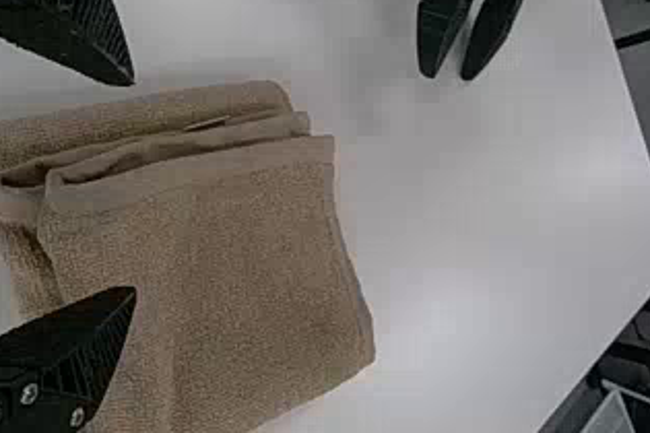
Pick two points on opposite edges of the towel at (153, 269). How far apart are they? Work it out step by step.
Real span ≈ 17.7 cm
Edges: (19, 298), (338, 231)
Span in pixels = √((338 − 19)² + (298 − 231)²) = 326 px
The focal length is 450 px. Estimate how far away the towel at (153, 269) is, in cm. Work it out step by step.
Distance from the camera = focal length × real span ÷ span in pixels = 450 × 17.7 ÷ 326 = 24.4 cm
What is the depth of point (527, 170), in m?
0.44
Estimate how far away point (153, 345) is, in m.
0.23
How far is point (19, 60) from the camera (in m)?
0.25
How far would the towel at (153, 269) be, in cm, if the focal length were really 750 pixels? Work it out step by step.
Distance from the camera = focal length × real span ÷ span in pixels = 750 × 17.7 ÷ 326 = 40.7 cm
